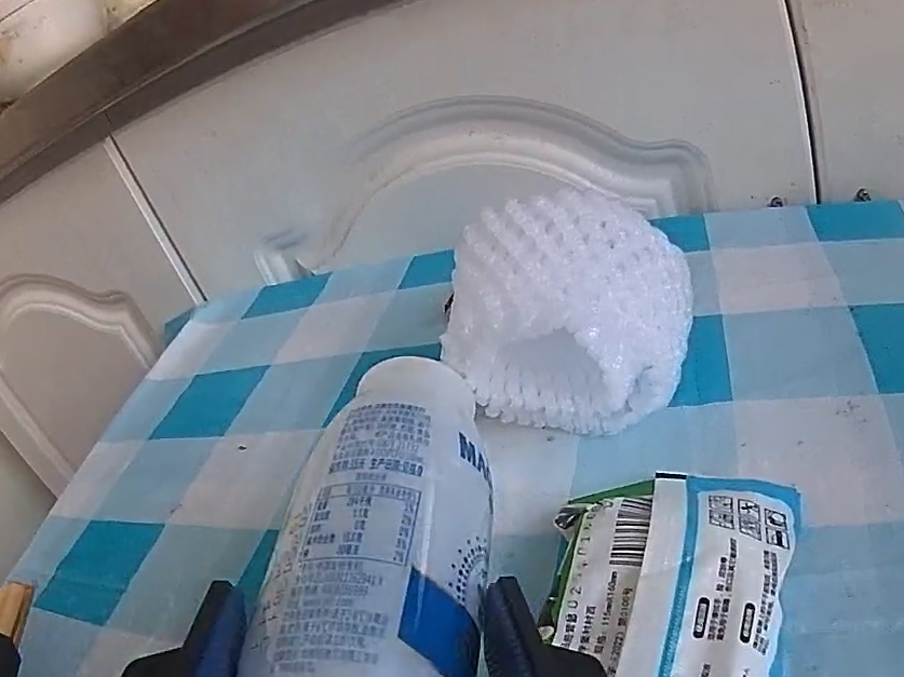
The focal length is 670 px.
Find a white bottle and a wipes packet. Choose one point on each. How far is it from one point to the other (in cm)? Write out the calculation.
White bottle: at (358, 659), depth ≈ 9.4 cm
Wipes packet: at (670, 576), depth ≈ 14.8 cm
Gap across the image ≈ 7.5 cm
Depth gap = 14.8 − 9.4 = 5.4 cm
Total distance = √(gap across the image² + depth gap²) = √(7.5² + 5.4²) = 9.2 cm
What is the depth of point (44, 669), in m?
0.237
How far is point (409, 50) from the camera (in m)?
0.305
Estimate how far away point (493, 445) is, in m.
0.241
